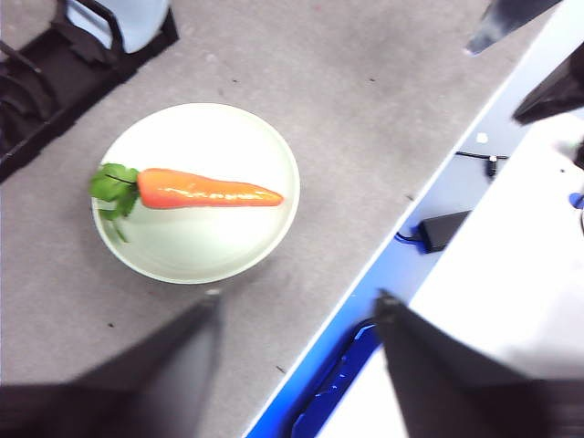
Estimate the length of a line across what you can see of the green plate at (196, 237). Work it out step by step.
Physical size ≈ 19.2 cm
Edges: (176, 282), (218, 104)
Size in the image = √((218 - 176)² + (282 - 104)²) = 183 px
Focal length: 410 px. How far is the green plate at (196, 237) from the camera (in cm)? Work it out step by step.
Depth = focal length · physical size / size in the image = 410 · 19.2 / 183 = 43.0 cm
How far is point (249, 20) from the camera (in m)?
0.528
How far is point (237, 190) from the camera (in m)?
0.413
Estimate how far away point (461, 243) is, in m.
0.419
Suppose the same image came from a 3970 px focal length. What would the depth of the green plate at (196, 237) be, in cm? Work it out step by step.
Depth = focal length · physical size / size in the image = 3970 · 19.2 / 183 = 416.5 cm
